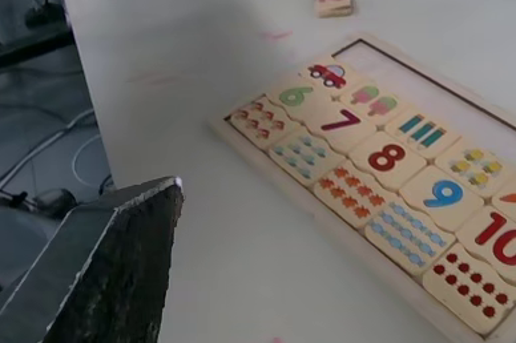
(1) The tile narrower than 2 in?
Solution: Yes
(2) To be horizontally centred in the wrist-camera photo, does the tile need to move right or left?
Solution: Left
